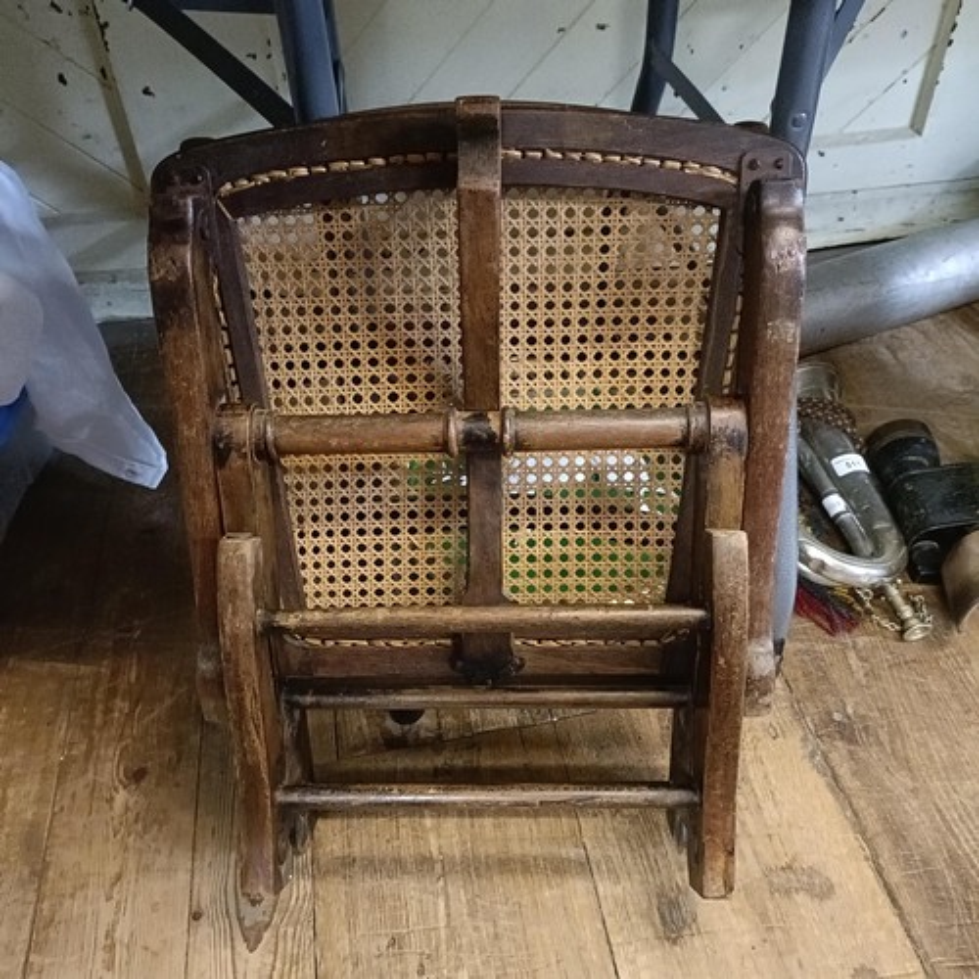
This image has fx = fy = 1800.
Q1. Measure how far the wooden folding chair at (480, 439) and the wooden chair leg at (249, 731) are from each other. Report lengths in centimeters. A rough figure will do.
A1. 30 centimeters

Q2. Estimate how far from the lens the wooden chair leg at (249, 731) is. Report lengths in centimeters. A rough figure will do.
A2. 143 centimeters

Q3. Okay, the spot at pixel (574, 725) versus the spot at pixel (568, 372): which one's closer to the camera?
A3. the spot at pixel (568, 372)

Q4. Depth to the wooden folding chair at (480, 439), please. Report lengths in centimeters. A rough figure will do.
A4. 135 centimeters

